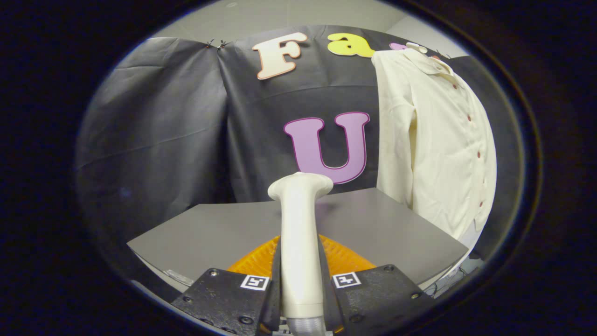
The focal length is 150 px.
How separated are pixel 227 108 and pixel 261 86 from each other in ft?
0.564

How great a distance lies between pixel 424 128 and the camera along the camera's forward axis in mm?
178

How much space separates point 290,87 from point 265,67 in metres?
0.178

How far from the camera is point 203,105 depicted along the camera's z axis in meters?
0.419

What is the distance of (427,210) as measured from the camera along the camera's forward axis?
182 mm

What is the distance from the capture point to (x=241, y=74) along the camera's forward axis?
505 millimetres

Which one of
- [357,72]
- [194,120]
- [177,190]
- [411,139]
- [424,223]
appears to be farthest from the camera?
[357,72]

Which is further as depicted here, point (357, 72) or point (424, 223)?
point (357, 72)

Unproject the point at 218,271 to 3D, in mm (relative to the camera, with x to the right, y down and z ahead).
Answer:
(-51, 67, 63)

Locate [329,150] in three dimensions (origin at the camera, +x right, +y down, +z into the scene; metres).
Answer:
(0.099, -0.098, 0.542)

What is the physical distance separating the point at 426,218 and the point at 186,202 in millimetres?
581

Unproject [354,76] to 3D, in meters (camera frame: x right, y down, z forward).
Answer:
(0.206, -0.442, 0.462)

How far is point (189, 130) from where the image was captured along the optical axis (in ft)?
1.256

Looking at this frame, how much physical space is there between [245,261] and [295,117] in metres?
0.541

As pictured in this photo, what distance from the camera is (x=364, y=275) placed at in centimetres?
6.2

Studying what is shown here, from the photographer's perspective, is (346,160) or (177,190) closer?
(177,190)

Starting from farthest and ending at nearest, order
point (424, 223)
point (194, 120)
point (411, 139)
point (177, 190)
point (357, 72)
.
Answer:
point (357, 72) → point (194, 120) → point (177, 190) → point (411, 139) → point (424, 223)

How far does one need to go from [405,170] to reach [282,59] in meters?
0.656

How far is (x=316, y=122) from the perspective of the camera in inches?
20.53

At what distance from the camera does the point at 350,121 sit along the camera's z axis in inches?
19.22

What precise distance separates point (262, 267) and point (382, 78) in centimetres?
36.9

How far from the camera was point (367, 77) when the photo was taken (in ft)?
1.492
